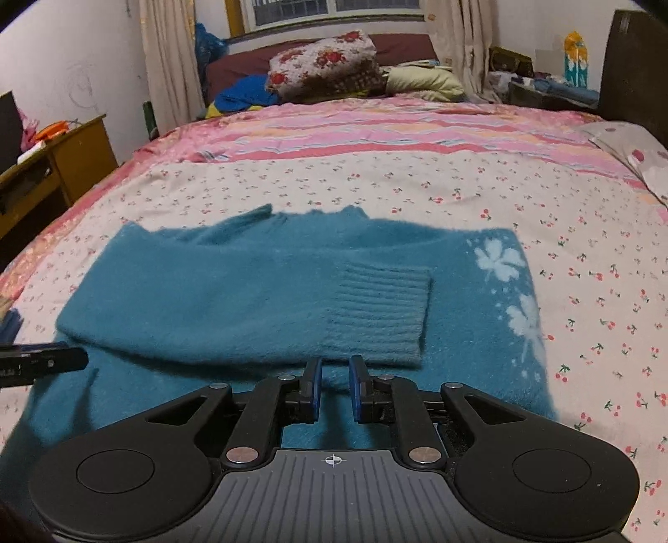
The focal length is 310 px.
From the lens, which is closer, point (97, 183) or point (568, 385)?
point (568, 385)

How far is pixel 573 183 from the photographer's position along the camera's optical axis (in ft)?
1.25

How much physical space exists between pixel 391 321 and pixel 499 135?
0.59 m

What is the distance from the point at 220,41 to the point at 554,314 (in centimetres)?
242.2

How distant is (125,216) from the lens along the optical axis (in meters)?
0.40

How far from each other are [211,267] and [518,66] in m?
1.96

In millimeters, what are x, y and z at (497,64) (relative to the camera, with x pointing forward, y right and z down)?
(1317, 966, -1328)

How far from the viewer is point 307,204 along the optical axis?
36.9 centimetres

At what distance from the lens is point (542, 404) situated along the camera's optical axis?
0.13m

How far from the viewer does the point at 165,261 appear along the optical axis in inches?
9.96

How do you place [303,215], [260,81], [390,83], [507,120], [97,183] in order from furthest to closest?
1. [260,81]
2. [390,83]
3. [97,183]
4. [507,120]
5. [303,215]

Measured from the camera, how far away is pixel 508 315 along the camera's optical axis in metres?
0.17

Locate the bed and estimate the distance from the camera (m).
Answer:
(418, 184), 0.378 m

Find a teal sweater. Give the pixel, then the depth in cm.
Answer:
(259,293), 21.2 cm

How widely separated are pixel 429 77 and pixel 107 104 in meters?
1.98

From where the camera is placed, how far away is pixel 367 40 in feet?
3.78

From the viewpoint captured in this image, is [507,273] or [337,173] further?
[337,173]

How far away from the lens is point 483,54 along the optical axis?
1.31m

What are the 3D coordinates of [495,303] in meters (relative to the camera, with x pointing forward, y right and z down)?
(0.181, 0.102, 0.010)
